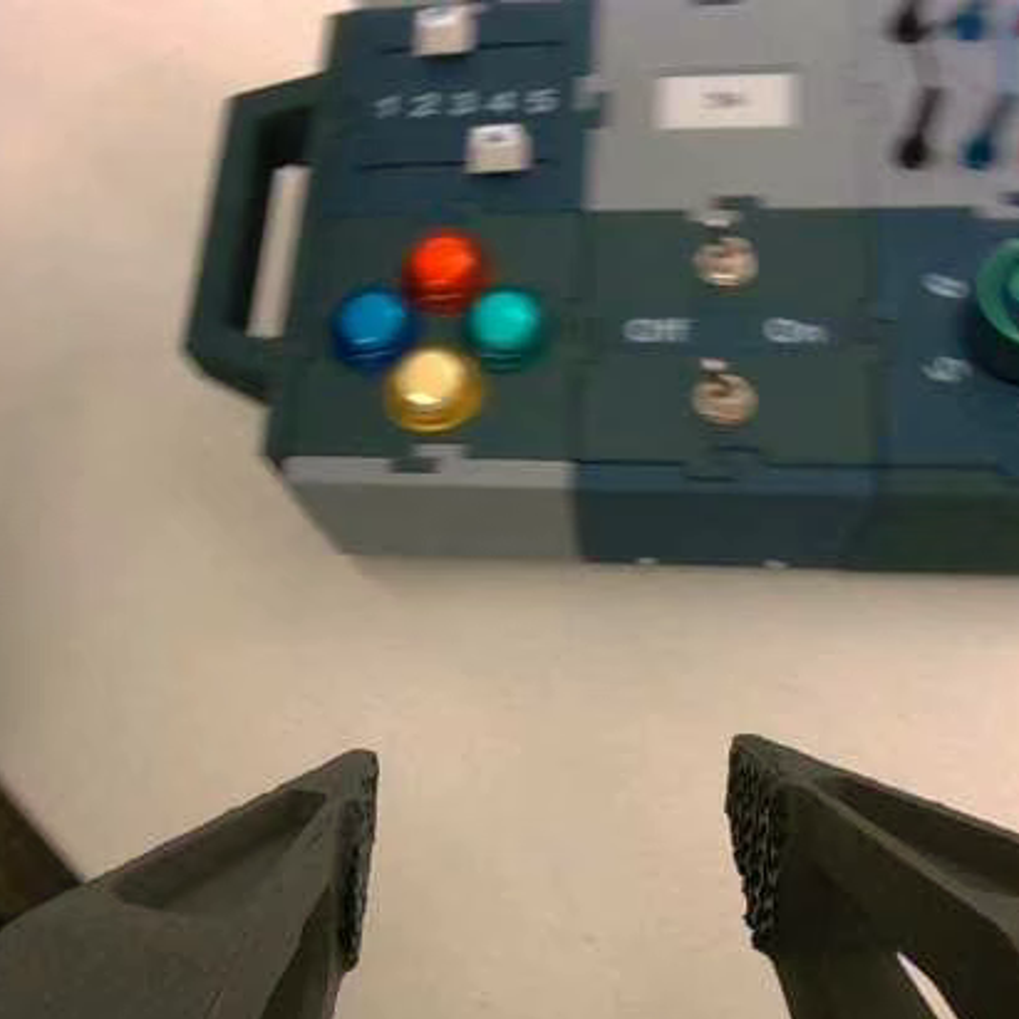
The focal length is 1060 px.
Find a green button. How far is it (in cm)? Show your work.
Location: (504, 323)
Endpoints: (478, 299), (534, 356)
Apparent span = sqrt((534 - 478)**2 + (356 - 299)**2) = 80 px
Physical span ~ 2.8 cm
Depth = focal length * physical span / apparent span = 1060 * 2.8 / 80 = 37.1 cm
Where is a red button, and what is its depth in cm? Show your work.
Location: (445, 266)
Endpoints: (445, 231), (445, 311)
Apparent span = 311 - 231 = 80 px
Physical span ~ 2.8 cm
Depth = focal length * physical span / apparent span = 1060 * 2.8 / 80 = 37.1 cm
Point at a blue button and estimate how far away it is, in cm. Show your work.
Location: (373, 321)
Endpoints: (341, 358), (401, 299)
Apparent span = sqrt((401 - 341)**2 + (358 - 299)**2) = 84 px
Physical span ~ 2.9 cm
Depth = focal length * physical span / apparent span = 1060 * 2.9 / 84 = 36.6 cm
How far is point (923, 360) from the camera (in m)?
0.345
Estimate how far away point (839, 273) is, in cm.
35.8
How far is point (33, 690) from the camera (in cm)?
44.4
